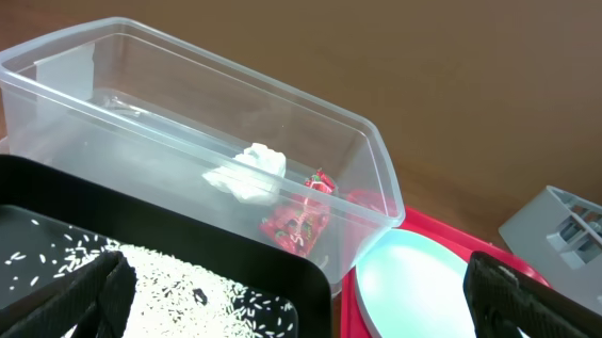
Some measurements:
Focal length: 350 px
the black tray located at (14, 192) left/right from fingers	21 centimeters left
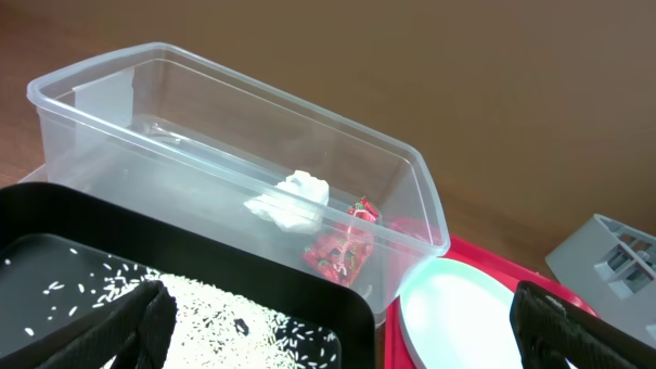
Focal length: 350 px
the black tray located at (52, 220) left/right from fingers	21 centimeters left
